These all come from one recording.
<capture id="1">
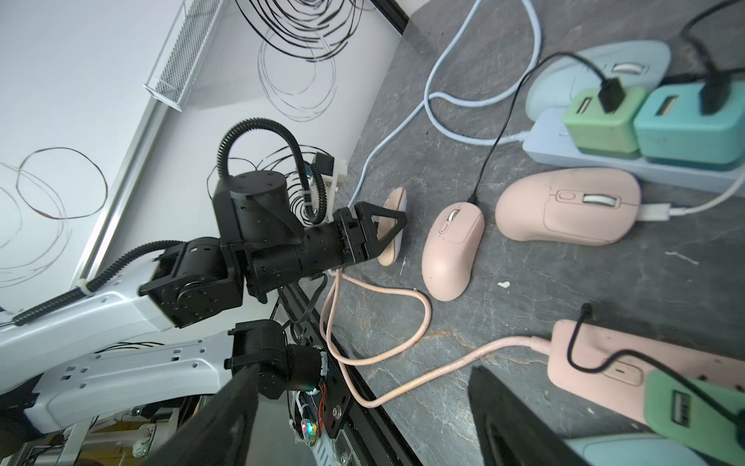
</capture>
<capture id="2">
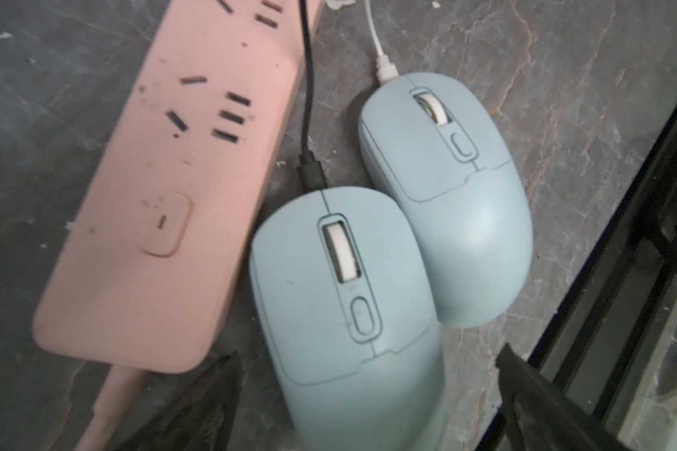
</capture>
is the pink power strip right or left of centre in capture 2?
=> left
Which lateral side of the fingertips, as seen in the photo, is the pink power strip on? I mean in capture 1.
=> right
